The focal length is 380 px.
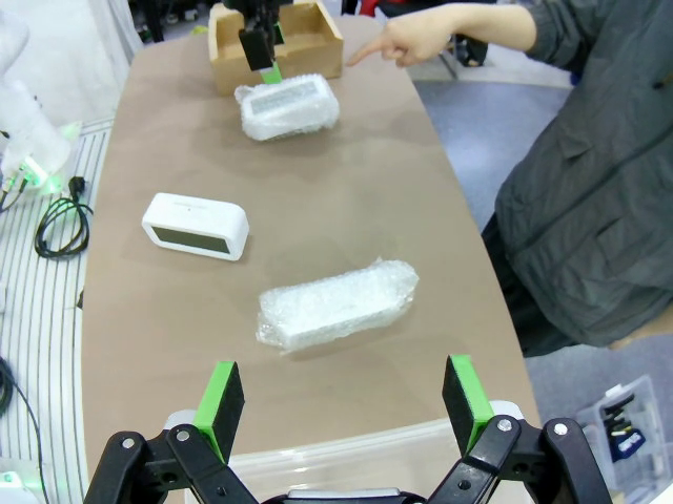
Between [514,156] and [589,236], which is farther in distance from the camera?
[514,156]

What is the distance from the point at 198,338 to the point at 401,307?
0.256 metres

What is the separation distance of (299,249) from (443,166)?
10.90 inches

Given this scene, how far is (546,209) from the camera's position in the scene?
54.5 centimetres

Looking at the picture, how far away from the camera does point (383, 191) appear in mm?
572

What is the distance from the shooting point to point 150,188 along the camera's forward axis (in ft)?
1.849

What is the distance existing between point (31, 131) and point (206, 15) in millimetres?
2308

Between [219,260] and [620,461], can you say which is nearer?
[219,260]

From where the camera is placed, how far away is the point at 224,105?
65.2cm

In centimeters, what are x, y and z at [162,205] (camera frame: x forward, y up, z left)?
(46.6, 7.1, 22.9)

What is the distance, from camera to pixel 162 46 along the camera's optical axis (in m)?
0.755

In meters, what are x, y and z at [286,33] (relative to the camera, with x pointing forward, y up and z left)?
(0.749, 0.504, 0.113)

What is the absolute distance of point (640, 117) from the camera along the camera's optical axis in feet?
1.111

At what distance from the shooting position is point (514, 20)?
1.486 ft

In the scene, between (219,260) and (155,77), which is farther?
(155,77)

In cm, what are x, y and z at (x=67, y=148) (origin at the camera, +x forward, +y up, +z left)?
(75.5, 27.3, 66.5)

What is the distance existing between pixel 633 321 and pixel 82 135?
4.088ft

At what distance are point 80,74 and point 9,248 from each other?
1330mm

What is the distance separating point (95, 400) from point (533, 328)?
77.1 cm

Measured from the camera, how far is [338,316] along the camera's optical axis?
1.321 ft

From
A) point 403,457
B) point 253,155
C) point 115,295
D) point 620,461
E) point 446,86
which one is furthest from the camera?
point 446,86

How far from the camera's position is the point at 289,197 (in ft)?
1.839

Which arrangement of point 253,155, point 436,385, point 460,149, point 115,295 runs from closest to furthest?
point 436,385, point 115,295, point 253,155, point 460,149
